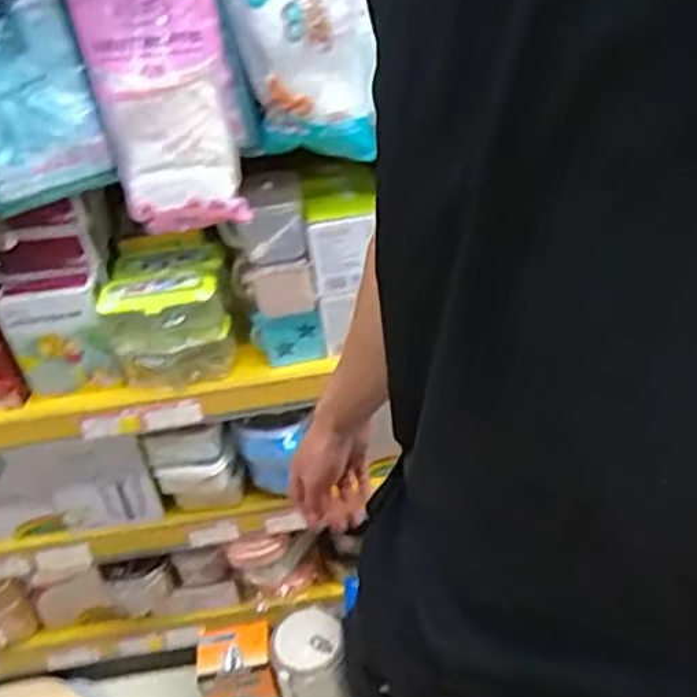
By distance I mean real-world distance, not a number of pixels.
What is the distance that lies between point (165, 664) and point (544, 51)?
146.4cm

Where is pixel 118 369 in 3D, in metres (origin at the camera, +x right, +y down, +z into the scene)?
(-0.354, 0.033, 1.203)

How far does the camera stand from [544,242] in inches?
11.04

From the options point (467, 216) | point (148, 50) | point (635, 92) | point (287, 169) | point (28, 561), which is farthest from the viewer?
point (28, 561)

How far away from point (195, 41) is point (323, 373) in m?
0.537

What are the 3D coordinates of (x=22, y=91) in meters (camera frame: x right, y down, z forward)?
(-0.386, -0.304, 0.933)

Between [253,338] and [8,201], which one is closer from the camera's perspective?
[8,201]

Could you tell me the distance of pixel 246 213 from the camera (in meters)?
1.054

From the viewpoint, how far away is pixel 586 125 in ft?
0.817

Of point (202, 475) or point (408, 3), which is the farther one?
point (202, 475)

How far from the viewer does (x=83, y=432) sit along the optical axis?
3.872ft

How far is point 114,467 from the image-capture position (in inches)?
50.43

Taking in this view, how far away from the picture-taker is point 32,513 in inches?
49.97

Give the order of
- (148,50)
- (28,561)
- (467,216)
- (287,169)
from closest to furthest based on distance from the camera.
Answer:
1. (467,216)
2. (148,50)
3. (287,169)
4. (28,561)

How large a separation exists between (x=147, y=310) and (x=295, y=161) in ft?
1.032

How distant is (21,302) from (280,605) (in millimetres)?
752

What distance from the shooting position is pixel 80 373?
1.185 m

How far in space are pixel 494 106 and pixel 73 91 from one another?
2.775ft

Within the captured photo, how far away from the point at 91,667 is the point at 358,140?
1.097 meters

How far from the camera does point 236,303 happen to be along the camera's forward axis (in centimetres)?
120.3

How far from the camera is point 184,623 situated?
1.458 metres

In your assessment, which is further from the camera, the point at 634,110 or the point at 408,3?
the point at 408,3

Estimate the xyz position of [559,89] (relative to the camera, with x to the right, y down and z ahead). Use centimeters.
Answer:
(6.6, -8.1, 24.4)
